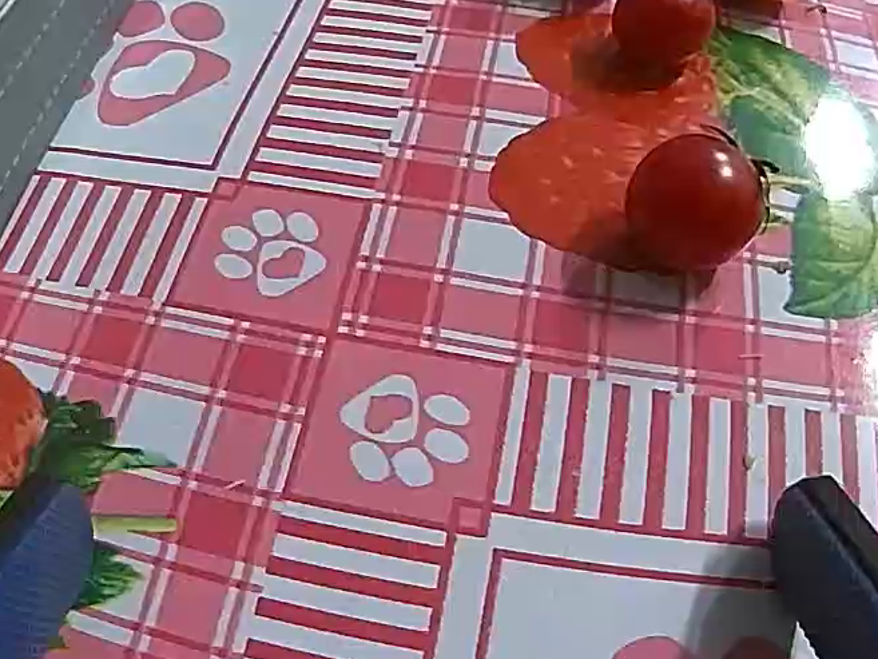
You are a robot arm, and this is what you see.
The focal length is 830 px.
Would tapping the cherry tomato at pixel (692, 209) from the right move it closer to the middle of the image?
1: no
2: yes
2

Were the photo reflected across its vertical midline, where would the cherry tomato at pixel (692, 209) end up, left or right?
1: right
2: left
2

